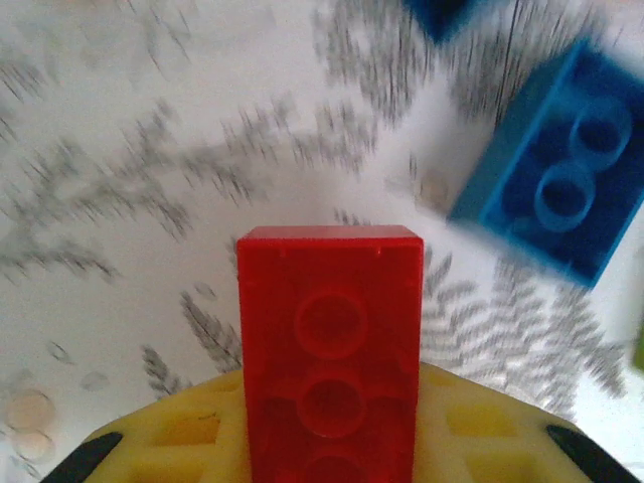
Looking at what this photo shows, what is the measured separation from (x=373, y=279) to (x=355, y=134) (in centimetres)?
5.6

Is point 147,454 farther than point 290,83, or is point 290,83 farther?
point 290,83

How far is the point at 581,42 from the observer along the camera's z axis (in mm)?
85

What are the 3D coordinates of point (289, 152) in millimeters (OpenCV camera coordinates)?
(-10, -24, 105)

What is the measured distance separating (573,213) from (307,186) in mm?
64

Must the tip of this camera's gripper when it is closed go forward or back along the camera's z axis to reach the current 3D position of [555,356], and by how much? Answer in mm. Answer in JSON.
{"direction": "forward", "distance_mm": 18}

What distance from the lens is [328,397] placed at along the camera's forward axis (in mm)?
65

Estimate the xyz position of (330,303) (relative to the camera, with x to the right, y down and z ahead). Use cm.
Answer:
(0.1, 1.0, 6.3)

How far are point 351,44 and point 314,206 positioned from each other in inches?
1.76

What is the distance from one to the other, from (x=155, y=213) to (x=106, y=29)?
0.163 feet

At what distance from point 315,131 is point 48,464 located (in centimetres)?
11.6

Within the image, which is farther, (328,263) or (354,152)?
(354,152)

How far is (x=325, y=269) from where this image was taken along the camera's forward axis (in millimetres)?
62

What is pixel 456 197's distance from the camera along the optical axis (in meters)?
0.11

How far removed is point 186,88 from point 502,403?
0.339ft

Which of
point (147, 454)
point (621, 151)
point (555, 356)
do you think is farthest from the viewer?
point (555, 356)

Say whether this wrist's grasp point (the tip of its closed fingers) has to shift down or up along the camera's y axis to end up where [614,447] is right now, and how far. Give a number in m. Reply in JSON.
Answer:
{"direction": "down", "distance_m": 0.026}

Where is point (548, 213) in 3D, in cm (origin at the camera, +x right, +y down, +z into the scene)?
(5.0, -0.6, 8.8)

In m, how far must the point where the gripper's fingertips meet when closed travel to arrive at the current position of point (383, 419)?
0.03

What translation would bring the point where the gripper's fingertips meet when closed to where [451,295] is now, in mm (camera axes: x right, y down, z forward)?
(33, -20, 16)

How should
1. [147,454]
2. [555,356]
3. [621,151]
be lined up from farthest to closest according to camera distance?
[555,356]
[621,151]
[147,454]

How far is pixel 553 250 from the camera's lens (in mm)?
90

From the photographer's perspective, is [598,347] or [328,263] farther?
[598,347]

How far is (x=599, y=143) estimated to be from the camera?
0.09 m

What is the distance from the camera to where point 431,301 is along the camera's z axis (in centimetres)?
10.9

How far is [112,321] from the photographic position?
105 millimetres

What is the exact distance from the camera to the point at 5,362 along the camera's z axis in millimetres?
104
